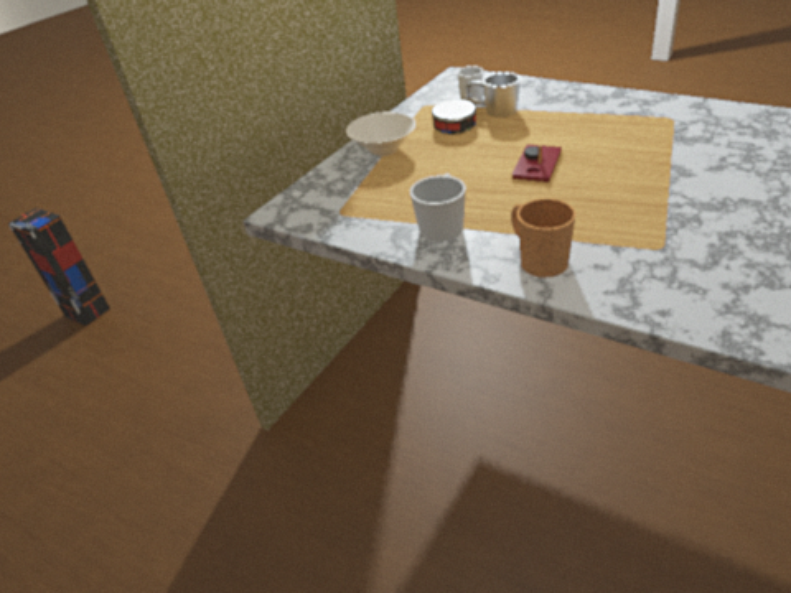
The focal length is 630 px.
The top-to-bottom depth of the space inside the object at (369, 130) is 0.041 metres.
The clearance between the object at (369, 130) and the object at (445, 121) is 0.053 metres.
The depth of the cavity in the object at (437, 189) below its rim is 0.064 metres.
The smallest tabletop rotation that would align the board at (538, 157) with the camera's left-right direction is 68°.
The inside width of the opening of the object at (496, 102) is 0.068 metres.
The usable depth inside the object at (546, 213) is 0.079 metres.
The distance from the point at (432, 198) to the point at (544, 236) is 0.231 metres.
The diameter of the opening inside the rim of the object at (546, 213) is 0.070 metres.
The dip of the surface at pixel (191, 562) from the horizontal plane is 0°.
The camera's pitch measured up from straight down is 51°.
